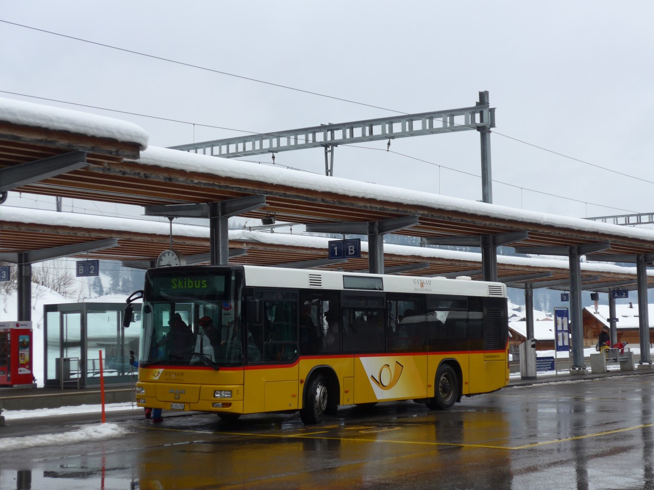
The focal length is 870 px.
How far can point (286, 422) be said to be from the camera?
16.2 m

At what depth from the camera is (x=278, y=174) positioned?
19734 mm

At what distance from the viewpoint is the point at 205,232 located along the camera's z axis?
88.8 ft

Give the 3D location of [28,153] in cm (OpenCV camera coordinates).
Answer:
(-505, -155, 1468)

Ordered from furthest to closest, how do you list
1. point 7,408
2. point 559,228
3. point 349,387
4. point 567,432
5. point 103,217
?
point 559,228 > point 103,217 > point 7,408 > point 349,387 > point 567,432

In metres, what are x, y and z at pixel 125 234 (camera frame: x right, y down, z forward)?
(-5.79, -0.30, 24.86)

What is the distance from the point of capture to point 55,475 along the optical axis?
10.0m

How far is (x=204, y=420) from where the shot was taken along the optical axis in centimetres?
1691

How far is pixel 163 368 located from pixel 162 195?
6.20m

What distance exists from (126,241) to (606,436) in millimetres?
17616

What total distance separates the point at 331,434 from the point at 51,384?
1469 centimetres

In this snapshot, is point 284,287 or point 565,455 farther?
point 284,287

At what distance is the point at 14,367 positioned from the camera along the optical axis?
2691 cm

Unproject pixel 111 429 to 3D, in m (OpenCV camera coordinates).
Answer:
(-3.64, 3.13, 14.69)

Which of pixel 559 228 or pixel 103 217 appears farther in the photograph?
pixel 559 228

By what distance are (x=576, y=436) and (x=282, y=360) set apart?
4.93m

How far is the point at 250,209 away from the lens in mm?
20562

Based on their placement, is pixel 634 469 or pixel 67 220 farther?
pixel 67 220

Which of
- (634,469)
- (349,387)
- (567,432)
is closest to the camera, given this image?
(634,469)

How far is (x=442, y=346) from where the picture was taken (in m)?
18.3

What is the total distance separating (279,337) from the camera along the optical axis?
1481 centimetres

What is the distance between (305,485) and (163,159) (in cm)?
954

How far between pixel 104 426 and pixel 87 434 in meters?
0.70
